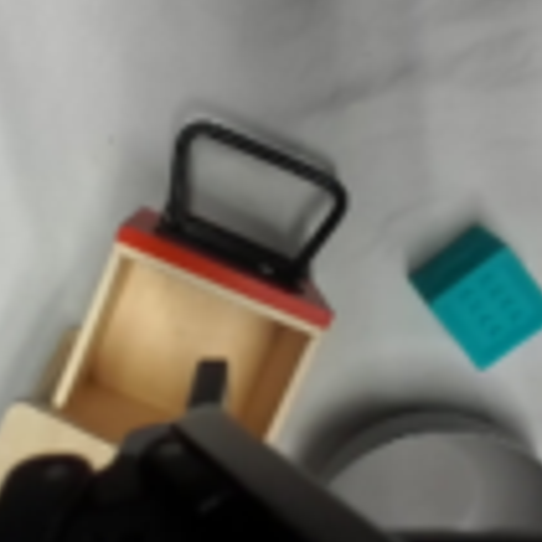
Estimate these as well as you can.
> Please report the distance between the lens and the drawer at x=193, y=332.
about 40.7 centimetres
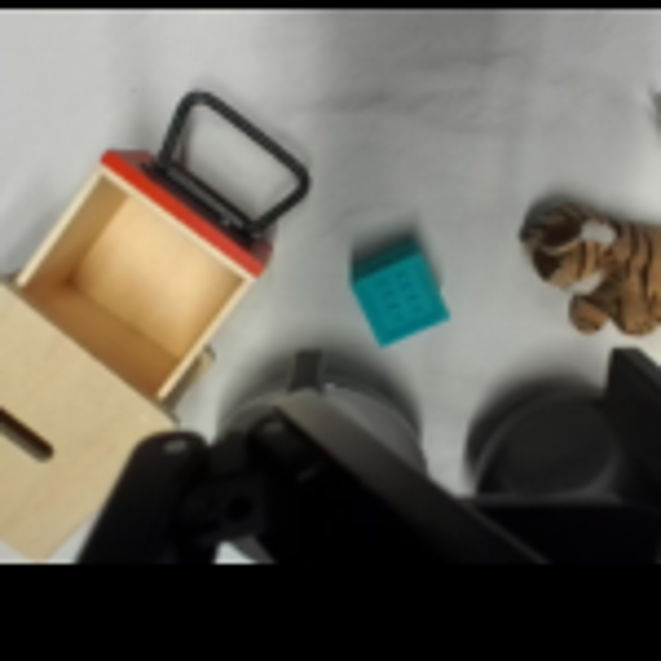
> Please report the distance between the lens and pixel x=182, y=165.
about 40.1 centimetres
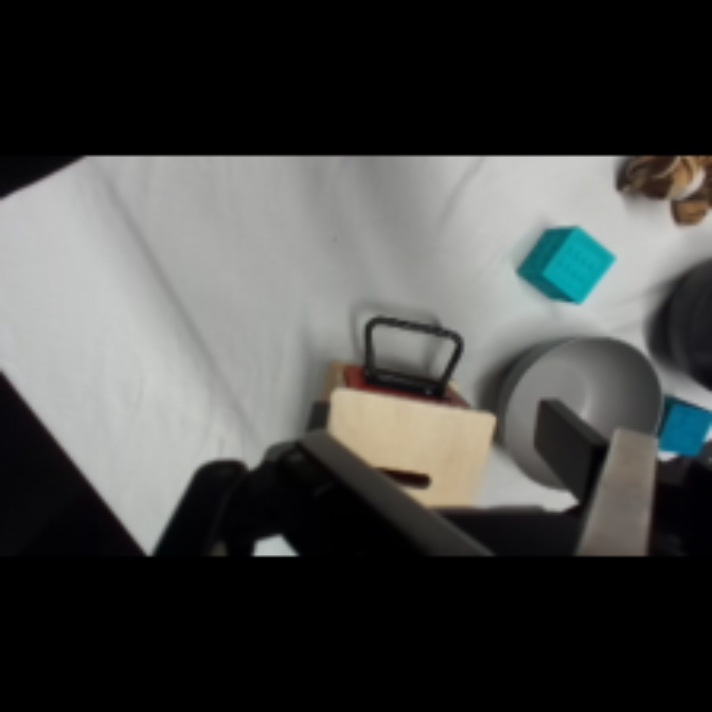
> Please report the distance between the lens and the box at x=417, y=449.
about 36.6 centimetres
